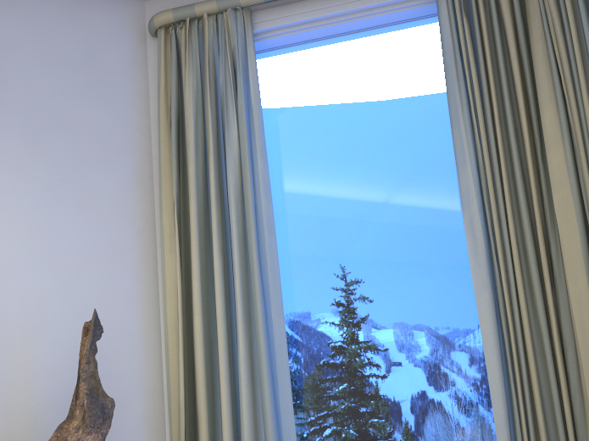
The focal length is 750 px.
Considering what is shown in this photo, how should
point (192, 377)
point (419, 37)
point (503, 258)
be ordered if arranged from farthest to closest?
point (419, 37) → point (192, 377) → point (503, 258)

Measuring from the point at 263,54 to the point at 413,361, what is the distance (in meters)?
1.13

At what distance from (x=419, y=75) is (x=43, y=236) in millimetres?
1262

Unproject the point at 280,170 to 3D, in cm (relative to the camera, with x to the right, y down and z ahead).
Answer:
(-5, -16, 246)

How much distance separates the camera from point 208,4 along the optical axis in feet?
8.12

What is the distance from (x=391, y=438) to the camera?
2176 mm

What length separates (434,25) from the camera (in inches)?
96.6

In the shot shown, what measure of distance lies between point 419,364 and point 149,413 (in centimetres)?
83

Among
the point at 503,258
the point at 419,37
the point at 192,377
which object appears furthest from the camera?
the point at 419,37

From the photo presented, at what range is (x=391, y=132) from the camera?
2402 mm

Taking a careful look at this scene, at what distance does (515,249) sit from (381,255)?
40cm

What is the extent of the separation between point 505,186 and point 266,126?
797 mm

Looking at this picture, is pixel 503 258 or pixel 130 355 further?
pixel 130 355

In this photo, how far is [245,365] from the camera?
217 cm

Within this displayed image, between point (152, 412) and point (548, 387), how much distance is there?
115cm

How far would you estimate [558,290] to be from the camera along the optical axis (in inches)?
81.6

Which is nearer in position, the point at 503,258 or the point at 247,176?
the point at 503,258

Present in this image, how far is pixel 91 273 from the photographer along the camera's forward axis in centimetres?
228

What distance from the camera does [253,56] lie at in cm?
245

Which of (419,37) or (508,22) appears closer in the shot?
(508,22)

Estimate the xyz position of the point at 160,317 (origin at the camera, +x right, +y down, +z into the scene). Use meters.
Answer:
(-0.43, 0.31, 2.35)

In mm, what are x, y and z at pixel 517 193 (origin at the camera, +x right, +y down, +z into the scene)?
(621, -73, 2153)

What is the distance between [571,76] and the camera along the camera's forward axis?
210 cm
